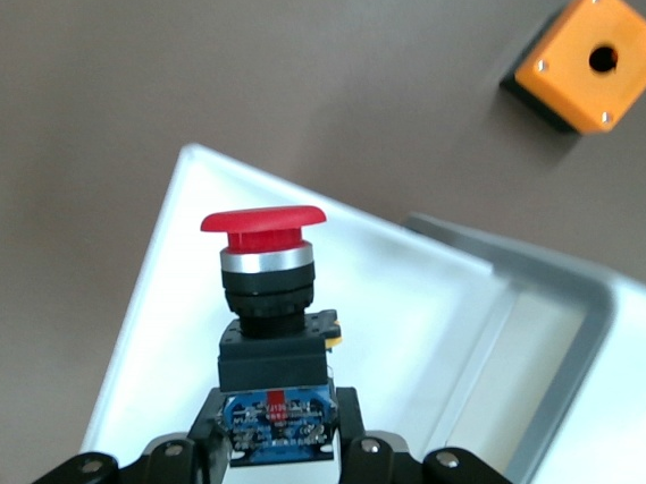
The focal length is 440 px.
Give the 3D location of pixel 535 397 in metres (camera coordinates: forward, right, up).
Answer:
(0.183, 0.088, -0.065)

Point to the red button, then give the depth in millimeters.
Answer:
(269, 305), 133 millimeters

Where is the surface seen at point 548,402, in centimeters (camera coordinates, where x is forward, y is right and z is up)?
(17.5, 9.0, -6.4)

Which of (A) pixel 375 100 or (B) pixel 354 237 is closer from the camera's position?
(B) pixel 354 237

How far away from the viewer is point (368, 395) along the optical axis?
0.897 ft

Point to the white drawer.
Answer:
[422, 328]

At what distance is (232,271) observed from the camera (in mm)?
132

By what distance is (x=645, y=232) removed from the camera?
16.43 inches

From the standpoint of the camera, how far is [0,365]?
1.405 ft

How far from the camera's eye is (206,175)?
248 mm

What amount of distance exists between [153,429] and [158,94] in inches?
10.96

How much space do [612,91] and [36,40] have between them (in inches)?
18.62

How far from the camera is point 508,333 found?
0.697 feet

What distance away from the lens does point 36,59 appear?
0.380 m

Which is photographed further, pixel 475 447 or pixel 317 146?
pixel 317 146

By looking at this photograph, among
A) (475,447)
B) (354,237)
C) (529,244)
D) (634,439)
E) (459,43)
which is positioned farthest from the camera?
(529,244)

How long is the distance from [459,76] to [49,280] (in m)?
0.426

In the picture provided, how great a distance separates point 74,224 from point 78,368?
14.7 cm

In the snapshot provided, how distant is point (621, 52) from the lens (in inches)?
12.94
